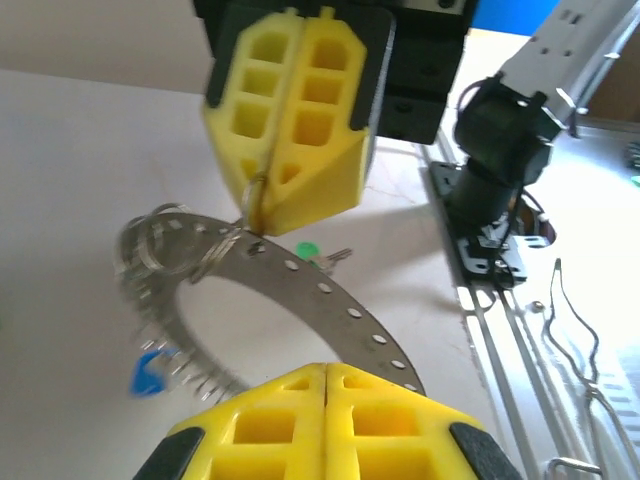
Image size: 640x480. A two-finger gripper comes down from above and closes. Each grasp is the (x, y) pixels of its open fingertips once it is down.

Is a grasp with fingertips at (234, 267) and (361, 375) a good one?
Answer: No

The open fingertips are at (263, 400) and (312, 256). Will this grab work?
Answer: Yes

